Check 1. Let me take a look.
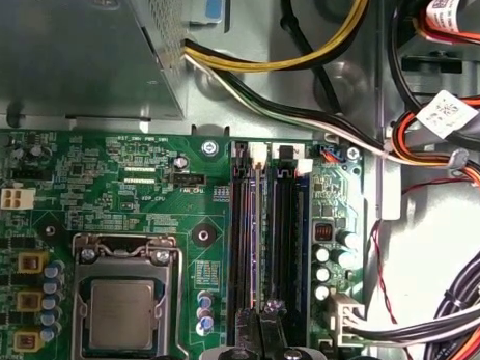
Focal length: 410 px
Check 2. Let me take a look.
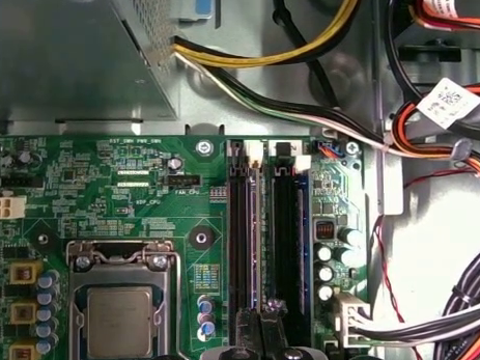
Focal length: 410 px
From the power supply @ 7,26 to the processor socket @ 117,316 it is 14.2 centimetres.
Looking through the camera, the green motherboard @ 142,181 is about 19.9 centimetres away.
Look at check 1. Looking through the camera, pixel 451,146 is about 20.1 centimetres away.
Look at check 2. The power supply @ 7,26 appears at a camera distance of 8.6 centimetres.
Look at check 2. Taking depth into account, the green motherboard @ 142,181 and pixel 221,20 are 9.4 centimetres apart.
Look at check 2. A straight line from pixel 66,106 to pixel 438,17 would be 15.2 centimetres long.
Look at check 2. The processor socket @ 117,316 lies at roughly 19.0 centimetres from the camera.
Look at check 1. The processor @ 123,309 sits 19.7 centimetres from the camera.
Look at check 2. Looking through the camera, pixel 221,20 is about 21.4 centimetres away.
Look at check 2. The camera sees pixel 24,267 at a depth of 18.8 centimetres.
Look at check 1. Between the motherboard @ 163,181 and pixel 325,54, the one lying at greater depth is the motherboard @ 163,181.
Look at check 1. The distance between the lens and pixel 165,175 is 20.6 centimetres.
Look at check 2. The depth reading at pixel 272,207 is 19.5 centimetres.
